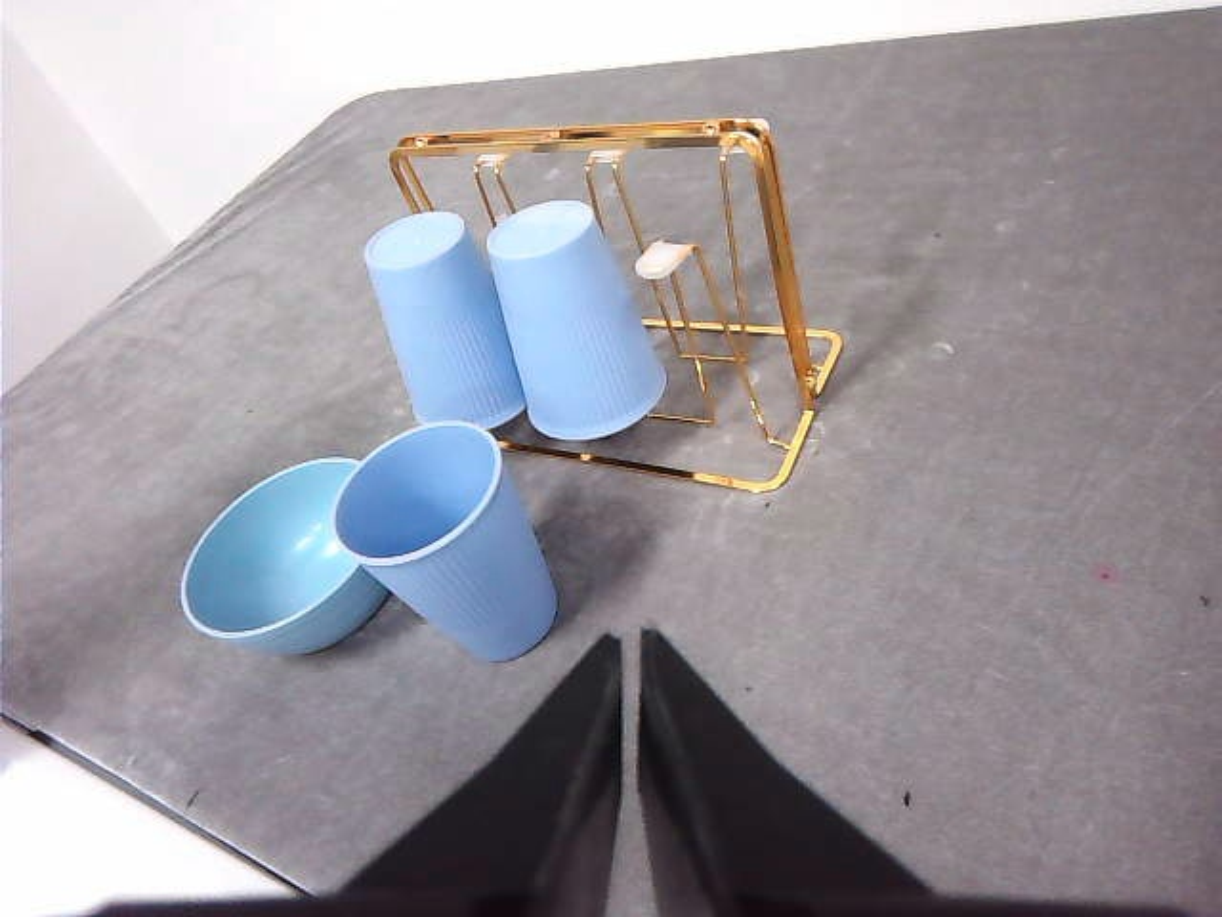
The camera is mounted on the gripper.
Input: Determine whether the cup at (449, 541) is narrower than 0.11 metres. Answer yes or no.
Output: yes
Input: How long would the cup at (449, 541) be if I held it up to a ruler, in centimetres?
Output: approx. 12.0 centimetres
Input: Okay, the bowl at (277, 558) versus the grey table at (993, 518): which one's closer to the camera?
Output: the grey table
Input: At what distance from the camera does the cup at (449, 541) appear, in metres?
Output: approx. 0.356 metres
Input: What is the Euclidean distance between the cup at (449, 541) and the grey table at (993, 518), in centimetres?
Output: approx. 25.2 centimetres
